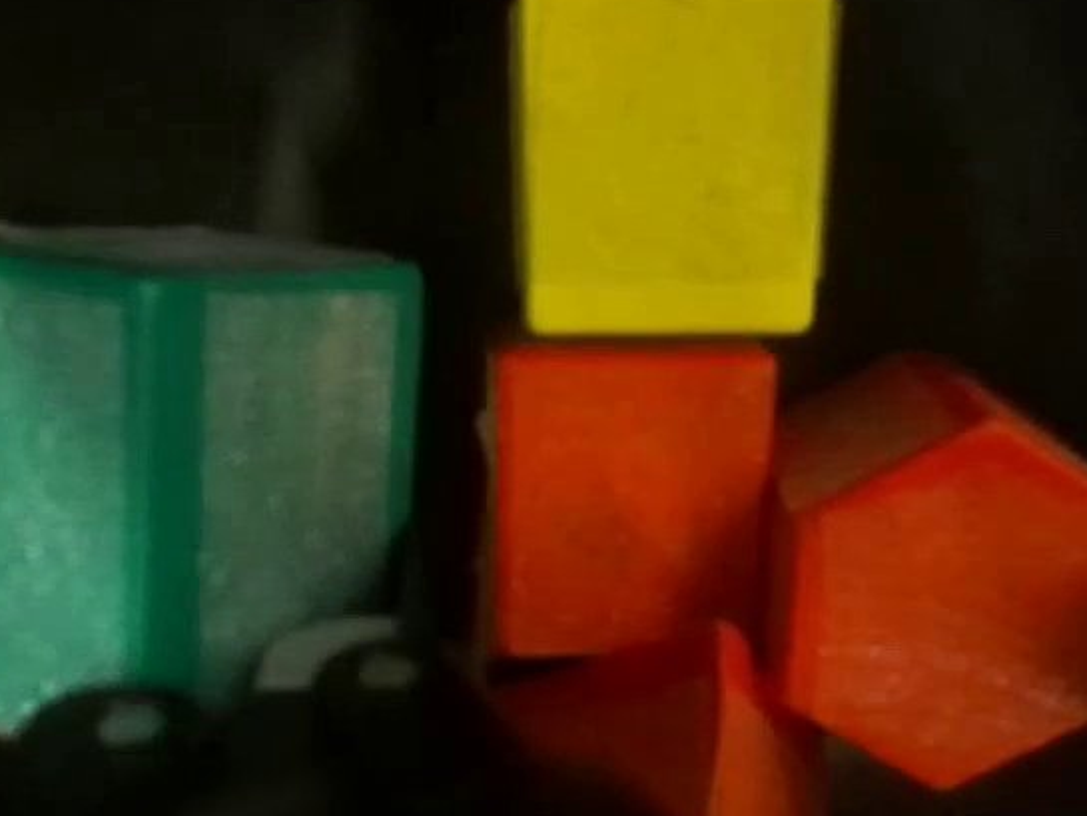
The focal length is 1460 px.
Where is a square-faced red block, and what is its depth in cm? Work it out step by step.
Position in the image: (633, 497)
Endpoints: (633, 344), (633, 649)
Size in the image = 649 - 344 = 305 px
Physical size ≈ 3.2 cm
Depth = focal length · physical size / size in the image = 1460 · 3.2 / 305 = 15.3 cm
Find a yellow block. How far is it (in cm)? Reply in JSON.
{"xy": [681, 132], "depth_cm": 13.0}
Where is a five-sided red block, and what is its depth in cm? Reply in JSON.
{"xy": [962, 609], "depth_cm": 14.3}
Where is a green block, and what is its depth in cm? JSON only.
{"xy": [24, 469], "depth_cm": 12.5}
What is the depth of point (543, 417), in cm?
14.2
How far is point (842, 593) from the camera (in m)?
0.142
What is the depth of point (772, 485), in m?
0.150
